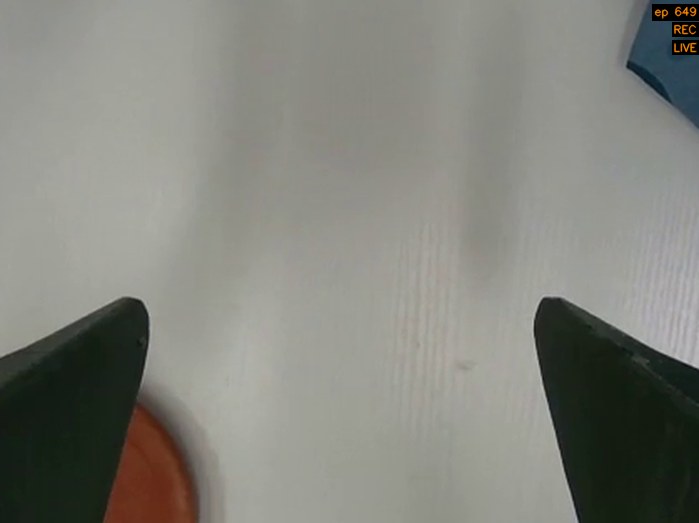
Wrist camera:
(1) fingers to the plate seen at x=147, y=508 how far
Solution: 34.7 centimetres
